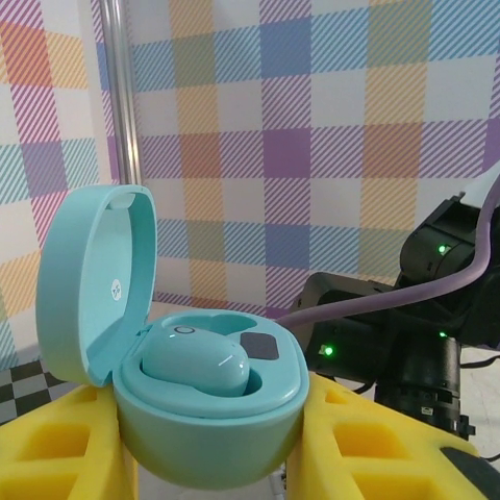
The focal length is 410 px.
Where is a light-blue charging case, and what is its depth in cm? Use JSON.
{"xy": [199, 440], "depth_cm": 6.5}
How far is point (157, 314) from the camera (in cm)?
81.6
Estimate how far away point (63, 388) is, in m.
0.519
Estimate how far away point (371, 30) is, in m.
0.633
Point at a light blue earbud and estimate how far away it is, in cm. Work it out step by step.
Position in the image: (197, 358)
Edges: (146, 345), (248, 373)
Apparent span = sqrt((248 - 146)^2 + (373 - 345)^2) = 106 px
True span: about 2.0 cm
Depth = focal length * true span / apparent span = 410 * 2.0 / 106 = 7.7 cm
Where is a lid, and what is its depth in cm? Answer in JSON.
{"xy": [97, 268], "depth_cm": 8.8}
